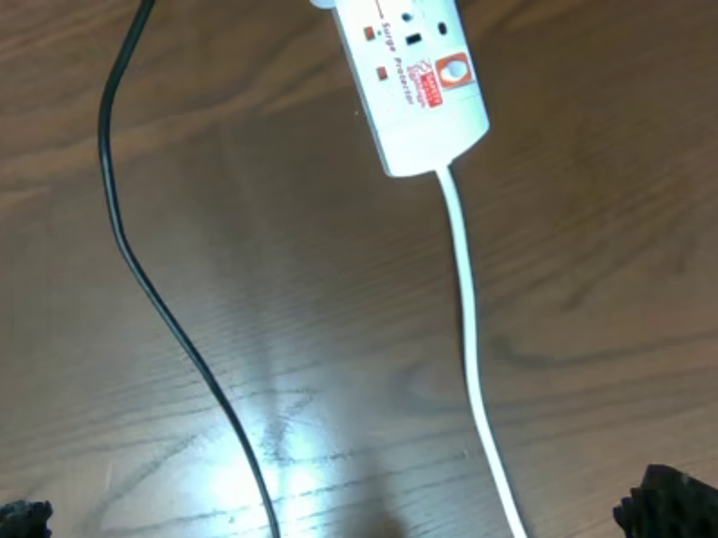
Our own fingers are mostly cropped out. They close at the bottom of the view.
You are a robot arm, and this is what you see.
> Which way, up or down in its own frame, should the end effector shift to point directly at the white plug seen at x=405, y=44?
Up.
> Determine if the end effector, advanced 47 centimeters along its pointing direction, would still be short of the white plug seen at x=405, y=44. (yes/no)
No.
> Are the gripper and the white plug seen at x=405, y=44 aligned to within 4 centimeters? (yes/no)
No.
